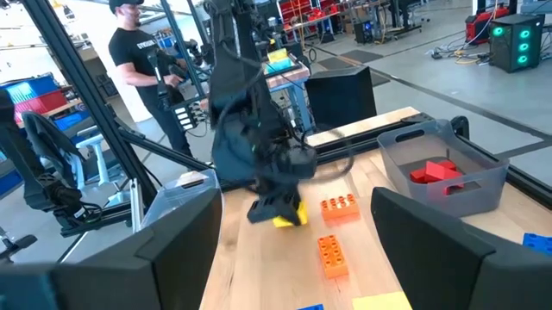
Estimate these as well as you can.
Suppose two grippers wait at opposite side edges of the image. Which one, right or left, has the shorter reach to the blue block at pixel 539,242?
right
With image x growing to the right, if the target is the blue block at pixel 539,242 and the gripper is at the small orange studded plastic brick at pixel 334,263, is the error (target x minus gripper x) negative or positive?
positive
